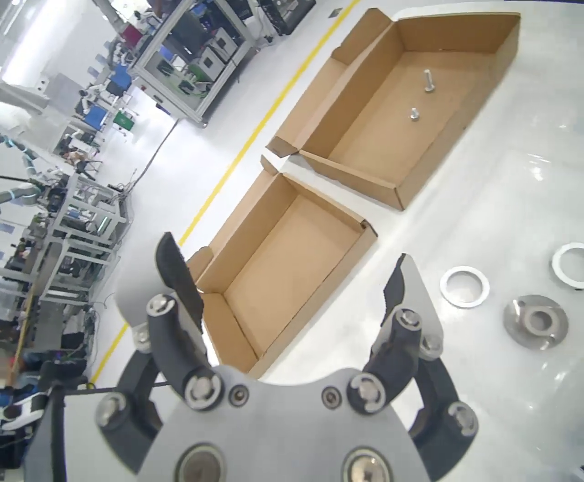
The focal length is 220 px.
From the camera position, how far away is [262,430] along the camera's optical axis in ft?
0.172

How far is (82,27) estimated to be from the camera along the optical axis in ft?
11.558

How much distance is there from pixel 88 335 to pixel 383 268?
4.123 metres

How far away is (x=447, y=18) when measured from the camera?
0.317 meters

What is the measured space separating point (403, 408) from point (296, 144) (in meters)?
0.586

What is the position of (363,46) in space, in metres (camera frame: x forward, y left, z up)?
(0.484, -0.184, 0.464)

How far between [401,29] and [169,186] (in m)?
3.029

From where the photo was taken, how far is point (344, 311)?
337mm

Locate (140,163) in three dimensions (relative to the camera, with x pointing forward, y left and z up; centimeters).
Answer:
(389.7, 265.3, 149.1)

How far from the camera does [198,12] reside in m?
2.766

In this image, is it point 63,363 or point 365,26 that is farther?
point 63,363

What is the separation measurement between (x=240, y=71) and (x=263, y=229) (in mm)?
3198

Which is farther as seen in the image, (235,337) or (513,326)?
(235,337)

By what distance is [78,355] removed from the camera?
277.9 centimetres

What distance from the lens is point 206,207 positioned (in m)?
2.151

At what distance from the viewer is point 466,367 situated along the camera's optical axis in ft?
0.765

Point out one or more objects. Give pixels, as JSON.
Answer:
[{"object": "flange", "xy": [536, 322]}, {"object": "ring", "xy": [464, 288]}]

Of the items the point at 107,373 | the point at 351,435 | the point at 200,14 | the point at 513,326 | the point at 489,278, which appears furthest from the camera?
the point at 200,14
